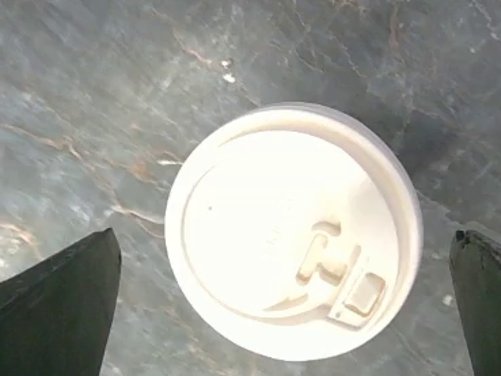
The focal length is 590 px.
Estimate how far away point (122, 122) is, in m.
0.325
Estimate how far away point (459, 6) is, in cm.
27.9
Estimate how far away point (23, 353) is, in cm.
9.6
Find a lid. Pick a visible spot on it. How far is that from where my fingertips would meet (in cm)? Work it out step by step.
Where the fingertips would meet: pixel (284, 243), depth ≈ 15.0 cm
Lid: pixel (293, 231), depth ≈ 19.5 cm
Forward = object depth − fingertip depth = 19.5 − 15.0 = 4.5 cm
Right of the fingertips ≈ 0.3 cm
Down from the fingertips ≈ 0.1 cm
Straight-line distance = √(forward² + right² + down²) = √(4.5² + 0.3² + 0.1²) = 4.5 cm
